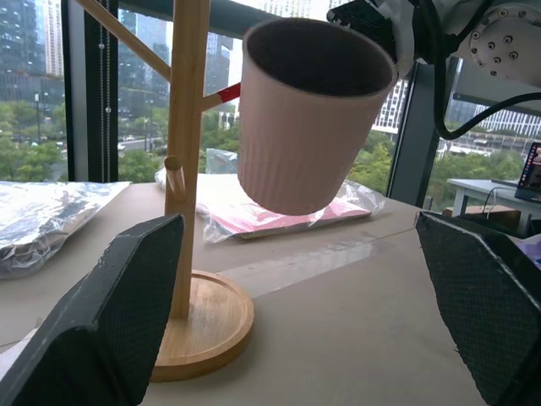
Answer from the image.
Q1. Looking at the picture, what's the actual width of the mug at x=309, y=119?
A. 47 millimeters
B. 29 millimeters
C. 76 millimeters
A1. C

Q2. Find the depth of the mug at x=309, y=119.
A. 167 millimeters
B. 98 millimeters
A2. A

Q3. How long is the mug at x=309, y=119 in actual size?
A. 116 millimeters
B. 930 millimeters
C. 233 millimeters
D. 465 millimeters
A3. A

